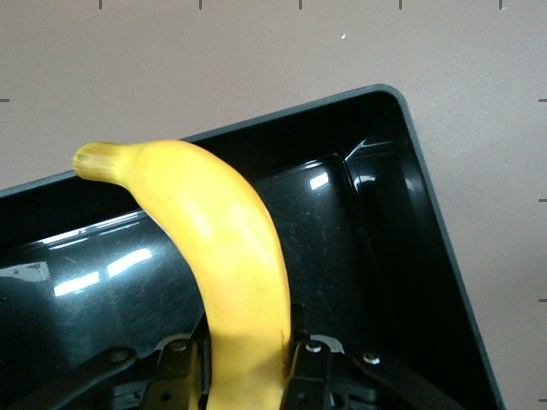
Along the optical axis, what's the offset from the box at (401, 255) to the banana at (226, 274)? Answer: approximately -0.094 m
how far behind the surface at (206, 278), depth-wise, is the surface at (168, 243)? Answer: approximately 0.128 m
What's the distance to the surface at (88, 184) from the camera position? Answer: approximately 0.174 m
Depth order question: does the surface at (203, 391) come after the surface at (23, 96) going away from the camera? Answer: no
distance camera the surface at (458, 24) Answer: approximately 0.272 m
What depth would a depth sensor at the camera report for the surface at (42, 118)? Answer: approximately 0.256 m
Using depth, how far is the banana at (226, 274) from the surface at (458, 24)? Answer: approximately 0.288 m
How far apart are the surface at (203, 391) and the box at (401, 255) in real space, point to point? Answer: approximately 0.146 m
